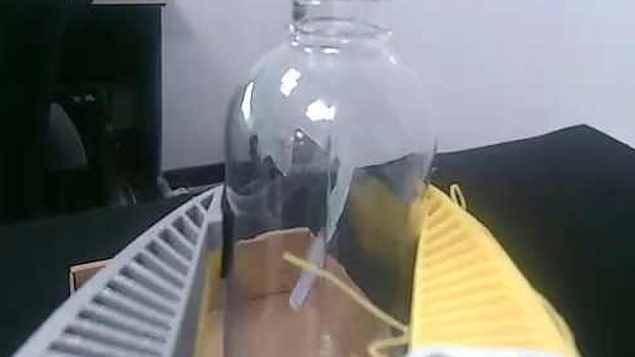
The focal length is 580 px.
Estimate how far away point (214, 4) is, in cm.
170.8
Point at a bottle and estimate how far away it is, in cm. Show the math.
Pixel: (329, 145)
Edges: (226, 185), (423, 191)
Span in pixels = sqrt((423 - 226)^2 + (191 - 185)^2) = 197 px
Actual span ≈ 3.8 cm
Distance = focal length * actual span / span in pixels = 580 * 3.8 / 197 = 11.2 cm
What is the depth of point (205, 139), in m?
1.852
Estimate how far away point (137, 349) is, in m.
0.084
